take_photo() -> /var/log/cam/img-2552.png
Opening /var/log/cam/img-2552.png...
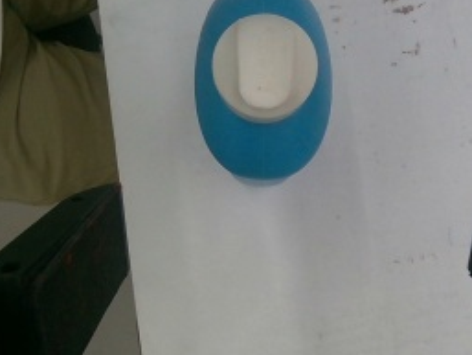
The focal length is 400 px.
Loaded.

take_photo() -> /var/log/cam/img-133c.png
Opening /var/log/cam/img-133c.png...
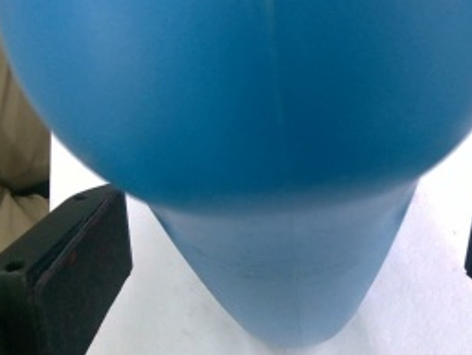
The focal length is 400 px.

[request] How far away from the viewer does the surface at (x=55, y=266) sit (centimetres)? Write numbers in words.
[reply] seven centimetres
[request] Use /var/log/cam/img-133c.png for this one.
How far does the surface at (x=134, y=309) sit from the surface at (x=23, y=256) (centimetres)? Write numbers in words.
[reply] thirteen centimetres
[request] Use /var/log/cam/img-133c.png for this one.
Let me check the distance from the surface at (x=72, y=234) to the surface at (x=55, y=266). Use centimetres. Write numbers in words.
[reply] one centimetre
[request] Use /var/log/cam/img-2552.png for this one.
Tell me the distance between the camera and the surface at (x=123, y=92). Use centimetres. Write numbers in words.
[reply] thirty-two centimetres
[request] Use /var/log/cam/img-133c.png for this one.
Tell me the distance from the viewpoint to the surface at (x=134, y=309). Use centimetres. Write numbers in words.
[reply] nineteen centimetres
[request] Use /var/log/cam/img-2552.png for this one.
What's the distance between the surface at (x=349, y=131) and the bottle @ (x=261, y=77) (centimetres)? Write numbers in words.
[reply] twenty-one centimetres
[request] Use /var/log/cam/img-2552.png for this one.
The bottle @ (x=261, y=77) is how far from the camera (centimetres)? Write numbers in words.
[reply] eleven centimetres
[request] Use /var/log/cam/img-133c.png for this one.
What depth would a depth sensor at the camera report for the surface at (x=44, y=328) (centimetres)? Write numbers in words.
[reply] six centimetres
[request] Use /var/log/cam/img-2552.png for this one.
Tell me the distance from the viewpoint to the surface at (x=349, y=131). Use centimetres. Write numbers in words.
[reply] thirty-one centimetres
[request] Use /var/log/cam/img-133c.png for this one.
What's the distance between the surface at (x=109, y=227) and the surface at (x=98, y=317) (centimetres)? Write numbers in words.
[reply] two centimetres
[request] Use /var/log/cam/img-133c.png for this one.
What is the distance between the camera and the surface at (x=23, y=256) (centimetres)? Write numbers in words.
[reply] seven centimetres
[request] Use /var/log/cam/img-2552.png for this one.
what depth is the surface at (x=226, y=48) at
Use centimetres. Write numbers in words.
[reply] twelve centimetres
